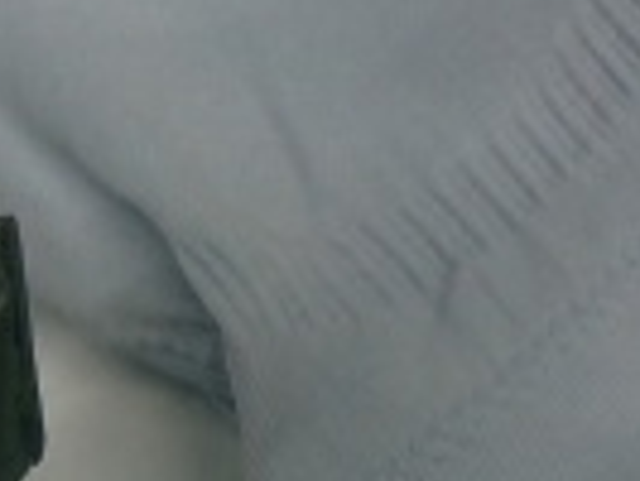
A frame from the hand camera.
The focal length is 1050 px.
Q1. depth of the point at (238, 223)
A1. 149 millimetres

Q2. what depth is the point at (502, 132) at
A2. 160 millimetres

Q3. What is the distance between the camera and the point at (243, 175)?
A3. 154 millimetres

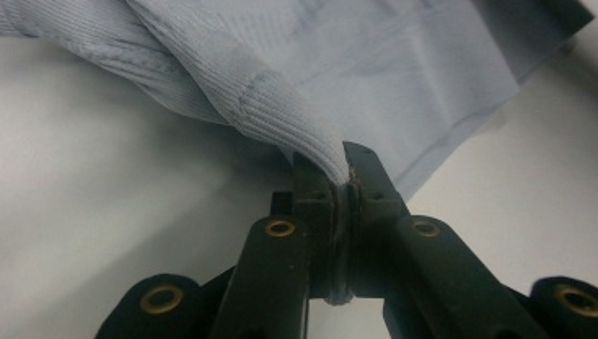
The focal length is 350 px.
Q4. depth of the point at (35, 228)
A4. 117 millimetres

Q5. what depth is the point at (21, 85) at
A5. 133 millimetres

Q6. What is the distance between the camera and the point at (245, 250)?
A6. 68 millimetres

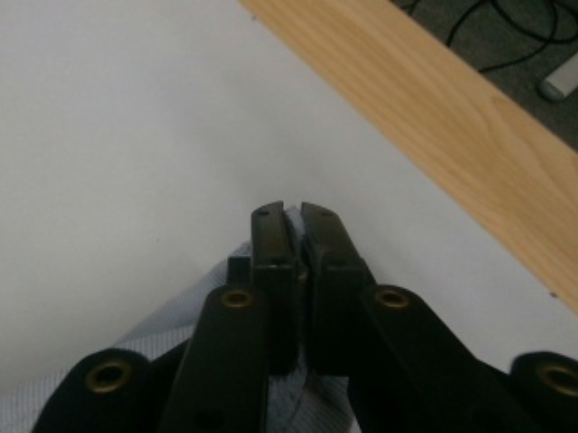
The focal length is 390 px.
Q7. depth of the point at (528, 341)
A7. 171 millimetres

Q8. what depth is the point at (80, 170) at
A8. 164 millimetres

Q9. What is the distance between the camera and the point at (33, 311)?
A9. 141 millimetres

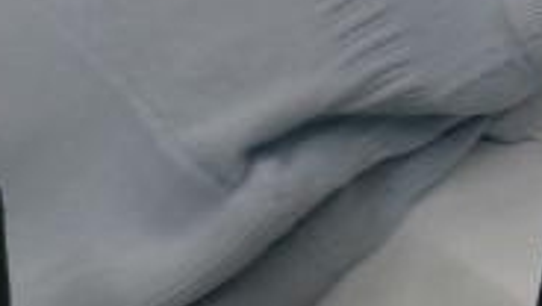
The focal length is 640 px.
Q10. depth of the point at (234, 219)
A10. 136 millimetres

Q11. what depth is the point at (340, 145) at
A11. 146 millimetres

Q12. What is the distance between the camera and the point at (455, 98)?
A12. 147 millimetres

